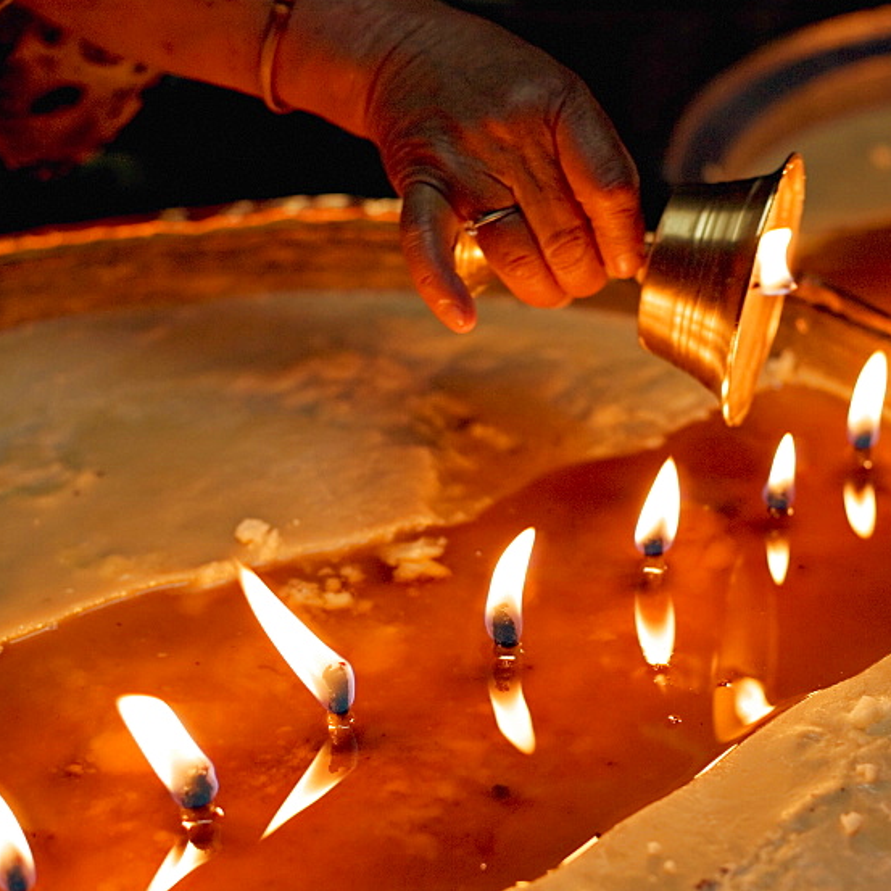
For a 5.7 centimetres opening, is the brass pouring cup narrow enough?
No.

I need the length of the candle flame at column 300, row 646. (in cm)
6.6

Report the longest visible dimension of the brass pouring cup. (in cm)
12.8

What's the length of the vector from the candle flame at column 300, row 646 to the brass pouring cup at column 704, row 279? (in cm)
21.3

